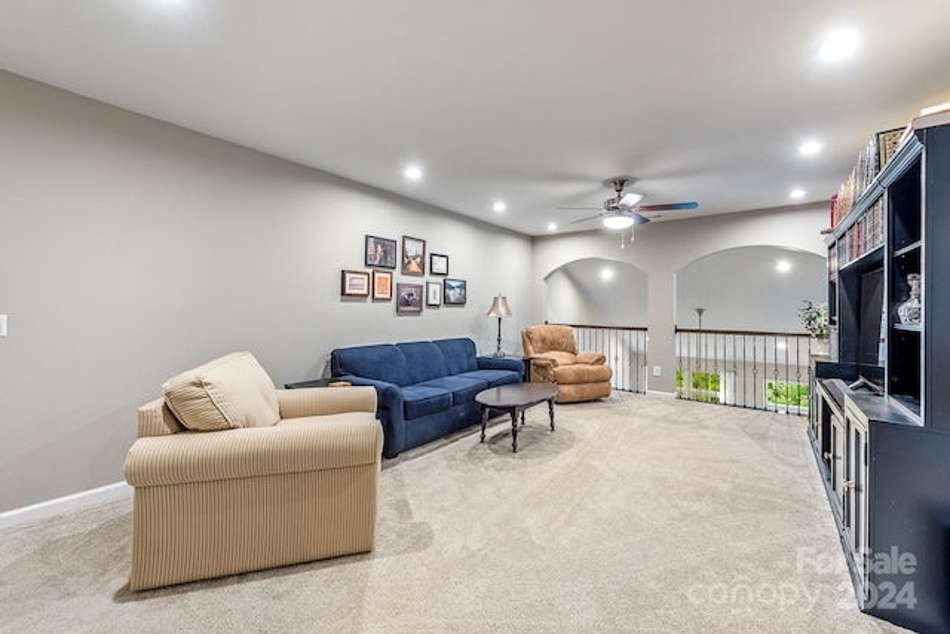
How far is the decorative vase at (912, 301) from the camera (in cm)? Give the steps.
Edges: (911, 273), (908, 325)
Real span ≈ 21.9 cm
Span in the image = √((911 − 908)² + (325 − 273)²) = 52 px
Focal length ≈ 420 px
Depth = focal length × real span ÷ span in the image = 420 × 21.9 ÷ 52 = 176.9 cm
